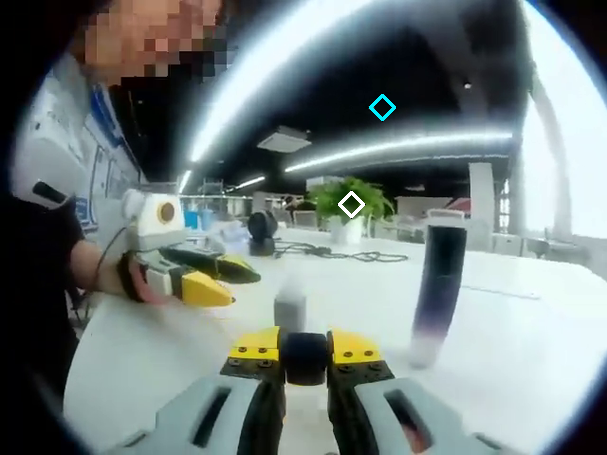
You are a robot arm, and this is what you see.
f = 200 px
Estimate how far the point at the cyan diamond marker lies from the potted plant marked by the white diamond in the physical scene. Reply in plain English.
Straight-line distance, the potted plant marked by the white diamond to the point at the cyan diamond marker: 2819 millimeters.
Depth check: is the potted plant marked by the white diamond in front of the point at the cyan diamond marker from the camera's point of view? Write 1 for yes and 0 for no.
1
